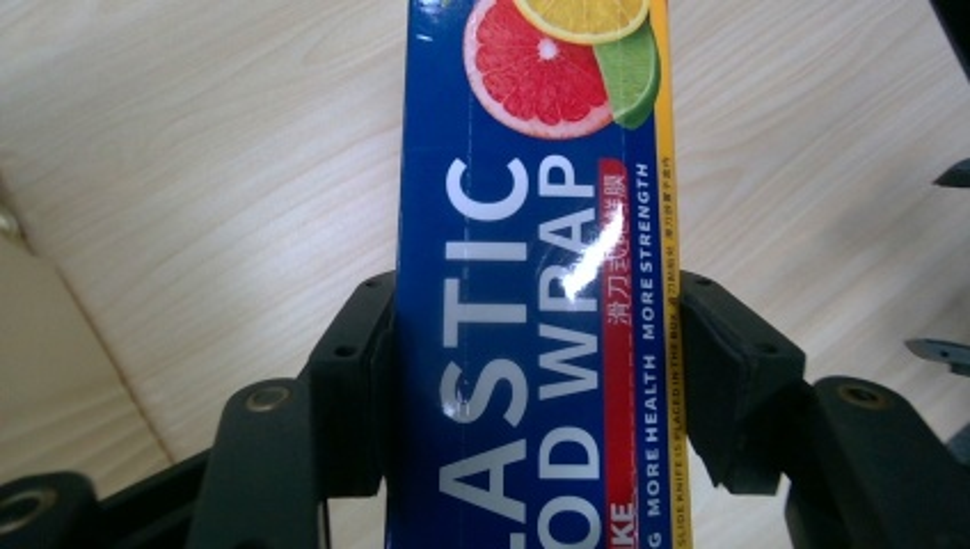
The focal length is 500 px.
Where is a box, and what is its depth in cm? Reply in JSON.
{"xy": [541, 451], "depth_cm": 8.4}
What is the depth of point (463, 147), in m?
0.093
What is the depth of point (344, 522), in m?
0.265
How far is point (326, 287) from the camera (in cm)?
26.3
